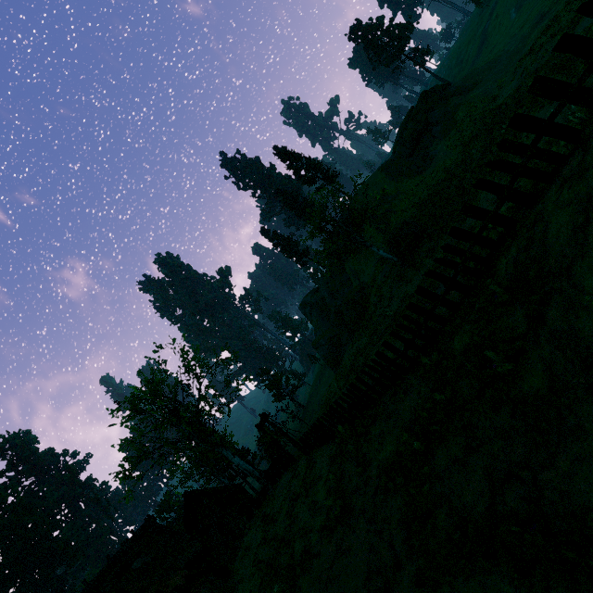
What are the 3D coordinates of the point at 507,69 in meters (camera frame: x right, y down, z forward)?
(20.05, -21.64, 28.20)

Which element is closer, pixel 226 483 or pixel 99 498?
pixel 226 483

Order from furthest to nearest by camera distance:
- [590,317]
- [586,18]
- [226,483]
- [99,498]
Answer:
[99,498] > [226,483] > [586,18] > [590,317]

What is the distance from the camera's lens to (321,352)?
139 feet

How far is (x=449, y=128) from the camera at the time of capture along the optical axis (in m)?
32.4

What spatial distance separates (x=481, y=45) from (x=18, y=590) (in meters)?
130

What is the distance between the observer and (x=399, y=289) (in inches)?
951

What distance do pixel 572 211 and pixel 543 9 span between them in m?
40.8

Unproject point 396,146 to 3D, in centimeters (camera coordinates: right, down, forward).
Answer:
(1304, -1959, 3881)

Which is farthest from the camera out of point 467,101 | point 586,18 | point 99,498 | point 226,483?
point 99,498

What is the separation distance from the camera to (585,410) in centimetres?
442

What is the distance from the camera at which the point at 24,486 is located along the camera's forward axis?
222 feet

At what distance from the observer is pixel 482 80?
3241 cm

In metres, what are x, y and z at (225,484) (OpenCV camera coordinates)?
(-10.71, 28.34, 44.78)

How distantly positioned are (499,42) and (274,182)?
46.5 meters

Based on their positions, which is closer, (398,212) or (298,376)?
(398,212)

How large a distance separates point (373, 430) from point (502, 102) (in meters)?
29.0

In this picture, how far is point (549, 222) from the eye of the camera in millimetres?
5324

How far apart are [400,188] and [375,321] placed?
19889 mm

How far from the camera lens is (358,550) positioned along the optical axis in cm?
883

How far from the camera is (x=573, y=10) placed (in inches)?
848

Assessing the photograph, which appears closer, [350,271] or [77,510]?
[350,271]

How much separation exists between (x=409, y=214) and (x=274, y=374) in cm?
3787
